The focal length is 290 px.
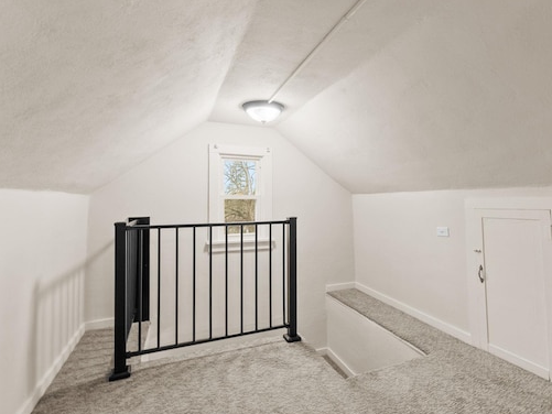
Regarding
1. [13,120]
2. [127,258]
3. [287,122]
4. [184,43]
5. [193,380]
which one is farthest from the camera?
[287,122]

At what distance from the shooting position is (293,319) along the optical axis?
2.38 m

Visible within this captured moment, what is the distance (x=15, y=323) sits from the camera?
5.35 ft

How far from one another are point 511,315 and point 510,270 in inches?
14.2

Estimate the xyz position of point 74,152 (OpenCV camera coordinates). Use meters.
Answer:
(-1.15, -0.31, 1.74)

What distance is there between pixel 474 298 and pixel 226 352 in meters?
2.19

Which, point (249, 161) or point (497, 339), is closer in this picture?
point (497, 339)

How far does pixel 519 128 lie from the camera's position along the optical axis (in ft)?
5.49

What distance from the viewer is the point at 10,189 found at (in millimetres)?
1559

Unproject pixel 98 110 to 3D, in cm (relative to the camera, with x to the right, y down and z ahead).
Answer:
(-86, -47, 148)

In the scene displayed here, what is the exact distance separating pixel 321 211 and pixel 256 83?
7.09 ft

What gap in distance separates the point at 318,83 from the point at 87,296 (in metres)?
3.13

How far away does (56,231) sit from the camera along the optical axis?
2.24 m

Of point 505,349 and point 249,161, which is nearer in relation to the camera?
point 505,349

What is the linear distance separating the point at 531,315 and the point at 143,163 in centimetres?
392

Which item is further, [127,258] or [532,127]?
[127,258]

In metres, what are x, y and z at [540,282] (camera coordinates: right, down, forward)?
(1.94, 0.55, 1.96)

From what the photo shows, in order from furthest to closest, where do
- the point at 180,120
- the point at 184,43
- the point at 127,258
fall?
1. the point at 180,120
2. the point at 127,258
3. the point at 184,43

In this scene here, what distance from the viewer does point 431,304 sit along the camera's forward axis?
9.61 feet

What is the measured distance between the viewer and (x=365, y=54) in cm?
193

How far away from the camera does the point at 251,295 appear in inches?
150

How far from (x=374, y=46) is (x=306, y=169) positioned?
7.50 ft

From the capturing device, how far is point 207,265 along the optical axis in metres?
3.62
